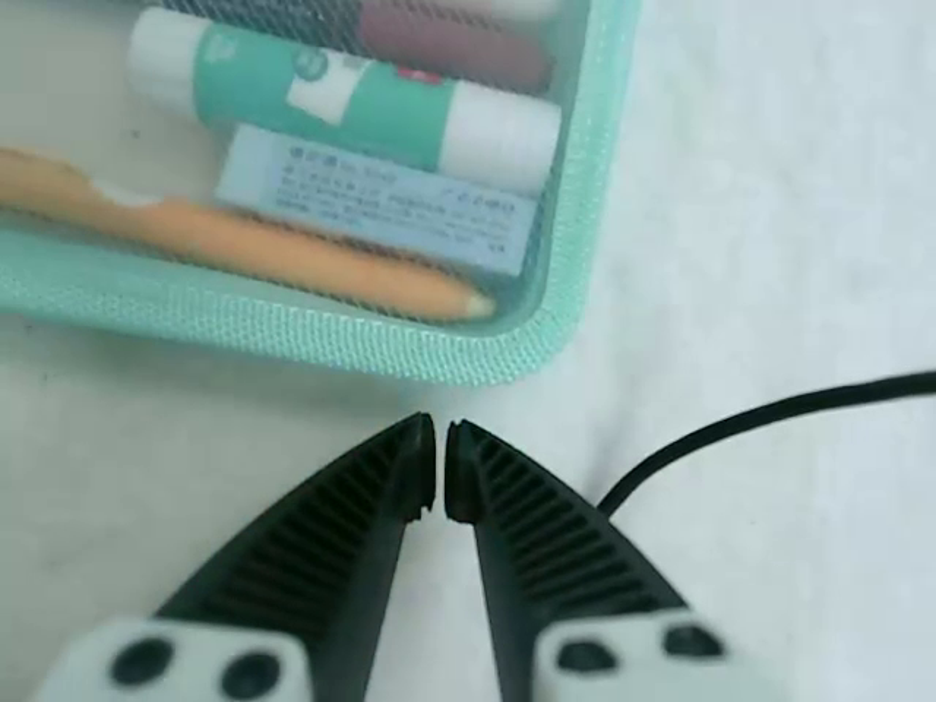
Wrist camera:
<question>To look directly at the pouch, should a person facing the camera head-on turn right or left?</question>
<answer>Right.</answer>
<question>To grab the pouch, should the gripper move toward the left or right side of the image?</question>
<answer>Left.</answer>
